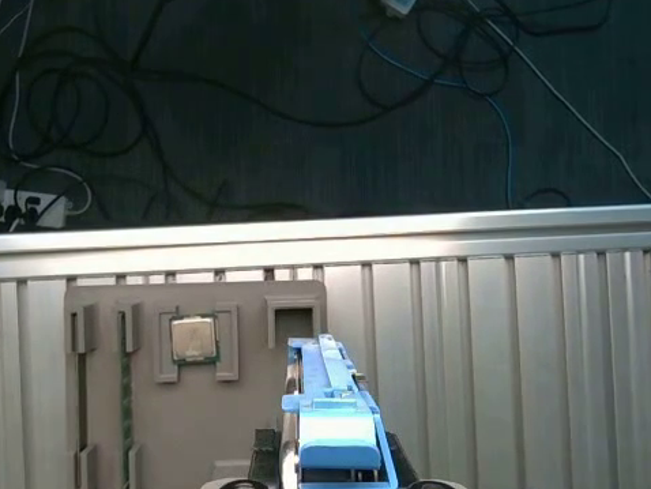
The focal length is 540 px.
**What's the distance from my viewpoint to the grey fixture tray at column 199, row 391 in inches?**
16.4 in

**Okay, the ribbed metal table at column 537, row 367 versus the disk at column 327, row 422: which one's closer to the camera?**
The disk

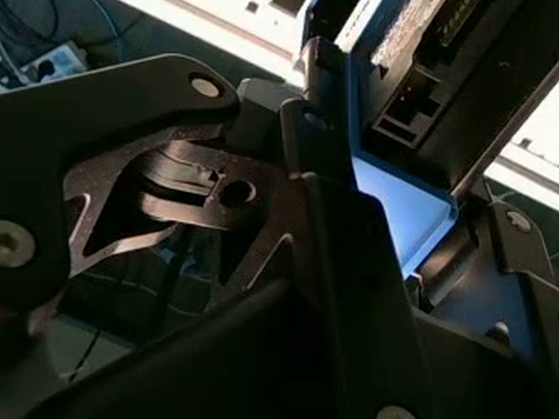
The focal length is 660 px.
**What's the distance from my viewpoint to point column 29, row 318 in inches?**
2.7 in

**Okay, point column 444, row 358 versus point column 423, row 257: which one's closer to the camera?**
Point column 444, row 358

